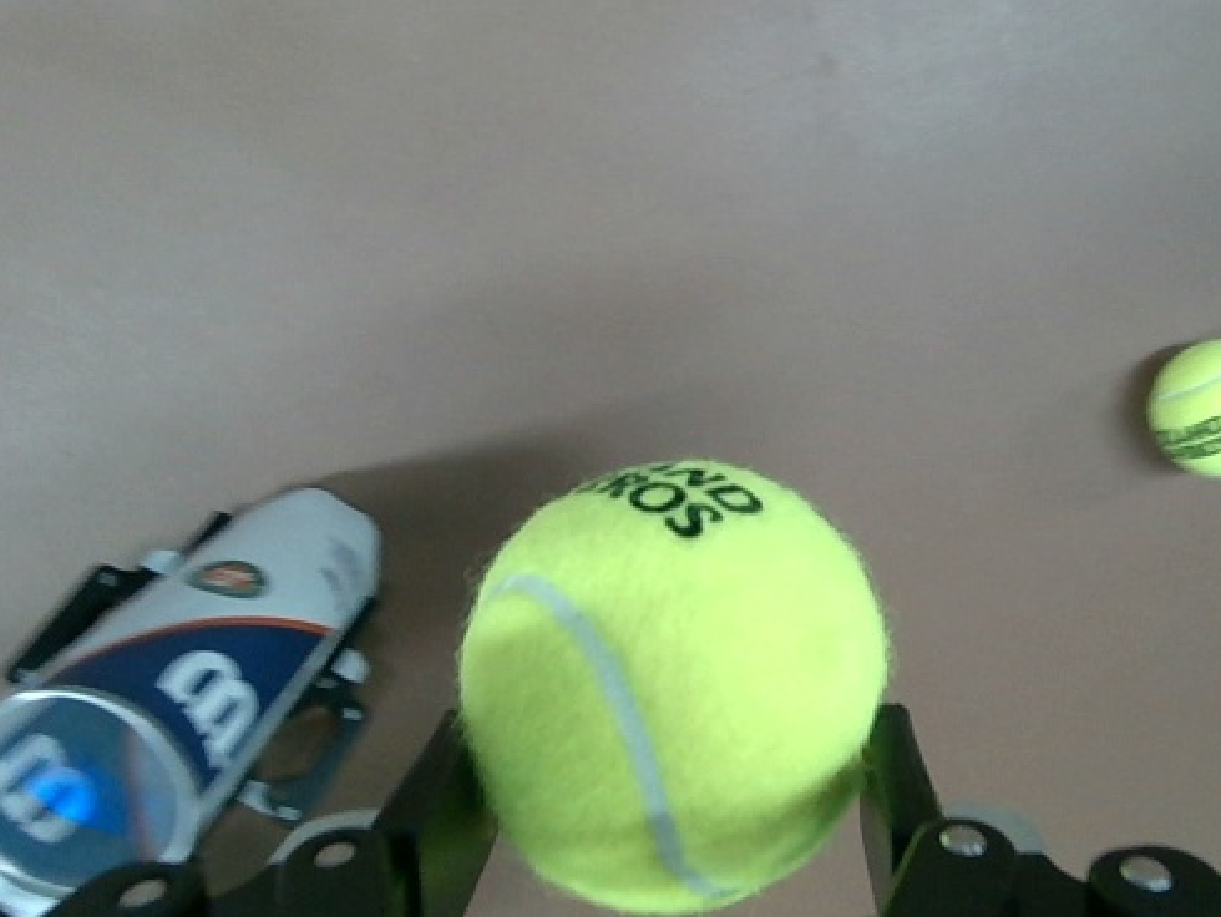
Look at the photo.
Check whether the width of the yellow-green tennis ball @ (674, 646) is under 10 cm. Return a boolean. true
